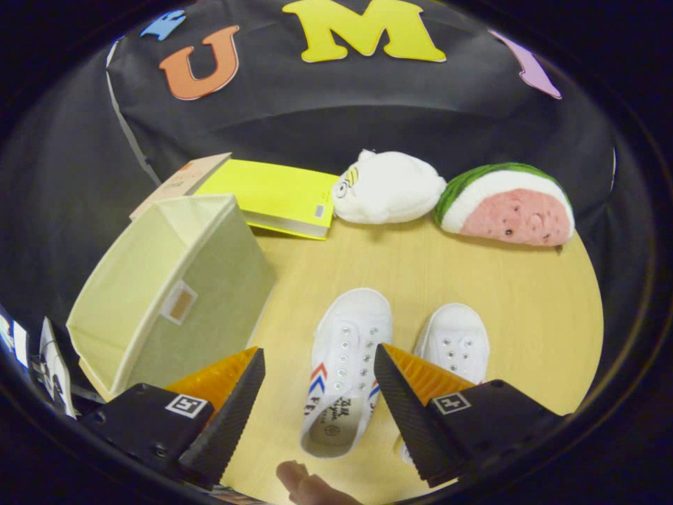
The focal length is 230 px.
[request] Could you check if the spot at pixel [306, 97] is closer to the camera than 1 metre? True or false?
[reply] true
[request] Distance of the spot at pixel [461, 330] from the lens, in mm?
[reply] approx. 216 millimetres
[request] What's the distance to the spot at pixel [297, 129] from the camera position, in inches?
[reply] approx. 21.2 inches
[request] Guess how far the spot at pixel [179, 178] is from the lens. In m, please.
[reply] approx. 0.435 metres
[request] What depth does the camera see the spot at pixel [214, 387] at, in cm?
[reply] approx. 7.8 centimetres
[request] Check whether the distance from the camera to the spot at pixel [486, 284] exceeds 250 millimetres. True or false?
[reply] true
